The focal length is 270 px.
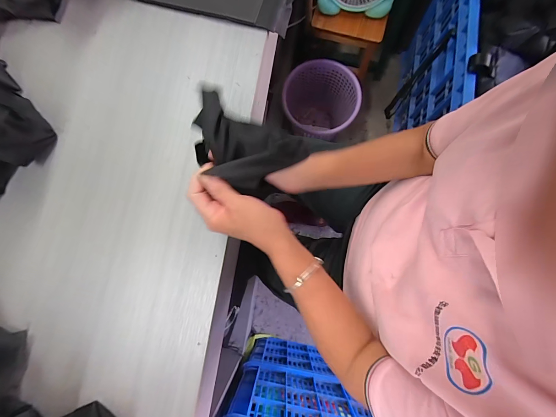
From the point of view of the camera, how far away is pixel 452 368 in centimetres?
21.7

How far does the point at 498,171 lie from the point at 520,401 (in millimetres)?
181

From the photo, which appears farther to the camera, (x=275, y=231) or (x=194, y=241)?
(x=194, y=241)

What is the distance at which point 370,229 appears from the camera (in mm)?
436

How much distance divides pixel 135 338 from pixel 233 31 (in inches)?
21.48

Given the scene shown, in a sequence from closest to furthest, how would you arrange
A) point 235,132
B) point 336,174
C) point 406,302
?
1. point 406,302
2. point 235,132
3. point 336,174

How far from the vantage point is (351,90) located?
0.996 m

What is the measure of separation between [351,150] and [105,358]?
48.1cm

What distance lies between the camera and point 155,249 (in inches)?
17.72

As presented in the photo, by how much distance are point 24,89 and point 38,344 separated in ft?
1.432

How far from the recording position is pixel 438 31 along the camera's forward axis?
2.793ft

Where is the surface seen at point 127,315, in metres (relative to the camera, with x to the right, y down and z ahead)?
(-0.238, 0.170, 0.431)

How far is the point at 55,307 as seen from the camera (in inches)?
17.09

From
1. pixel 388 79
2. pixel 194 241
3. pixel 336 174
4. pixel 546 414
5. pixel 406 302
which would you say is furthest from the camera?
pixel 388 79

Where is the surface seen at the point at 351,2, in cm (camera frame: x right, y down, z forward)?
(21.6, -60.8, 80.6)

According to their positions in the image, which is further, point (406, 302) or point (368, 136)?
point (368, 136)

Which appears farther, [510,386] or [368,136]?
[368,136]

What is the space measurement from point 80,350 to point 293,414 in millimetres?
454

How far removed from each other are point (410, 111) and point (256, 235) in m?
0.913

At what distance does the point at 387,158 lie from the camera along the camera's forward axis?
396 mm

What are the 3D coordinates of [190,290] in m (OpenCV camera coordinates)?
(-0.136, 0.128, 0.424)

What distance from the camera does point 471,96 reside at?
63.9 cm

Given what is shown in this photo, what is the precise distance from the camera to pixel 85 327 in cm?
42.8
